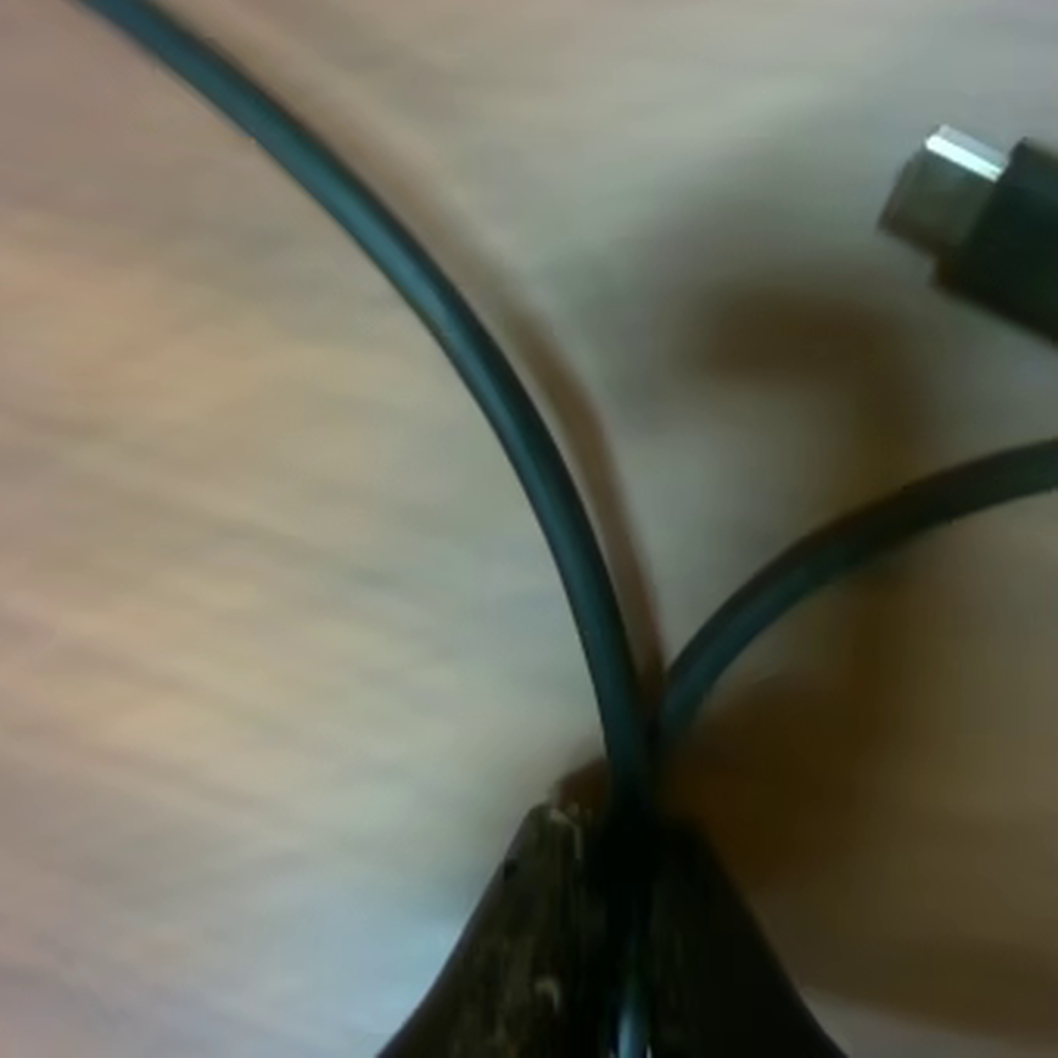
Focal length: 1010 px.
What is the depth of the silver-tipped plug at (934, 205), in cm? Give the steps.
True span ≈ 1.0 cm
Edge pixels: (915, 245), (970, 136)
Apparent span = √((970 - 915)² + (245 - 136)²) = 122 px
Depth = focal length × true span / apparent span = 1010 × 1.0 / 122 = 8.3 cm
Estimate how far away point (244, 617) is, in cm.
10.0
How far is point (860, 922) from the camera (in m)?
0.095
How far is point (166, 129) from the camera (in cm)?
9.5
